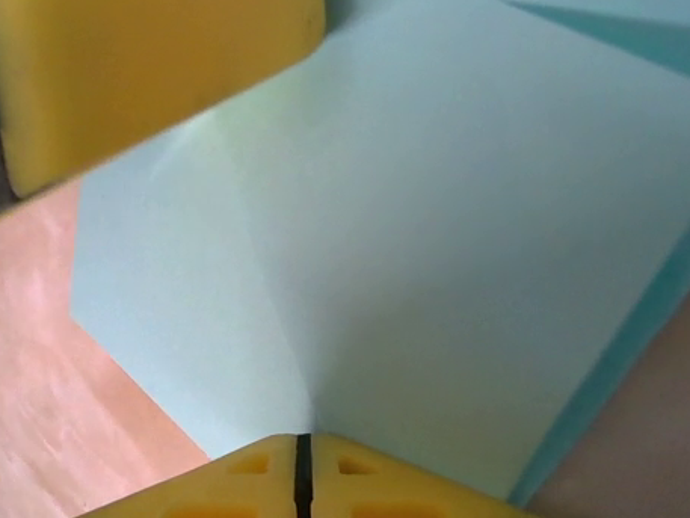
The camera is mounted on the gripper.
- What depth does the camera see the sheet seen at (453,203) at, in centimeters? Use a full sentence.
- The distance from the camera to the sheet seen at (453,203) is 7.0cm.
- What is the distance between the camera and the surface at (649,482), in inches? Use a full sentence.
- Looking through the camera, the surface at (649,482) is about 2.6in away.
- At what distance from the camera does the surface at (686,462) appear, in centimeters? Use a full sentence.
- The surface at (686,462) lies at roughly 6.3cm from the camera.
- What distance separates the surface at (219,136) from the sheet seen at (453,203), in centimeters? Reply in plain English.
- Straight-line distance, the surface at (219,136) to the sheet seen at (453,203): 3.9cm.
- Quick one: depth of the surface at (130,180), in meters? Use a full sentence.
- From the viewpoint of this photo, the surface at (130,180) is 0.105m away.
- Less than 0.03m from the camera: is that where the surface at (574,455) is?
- No
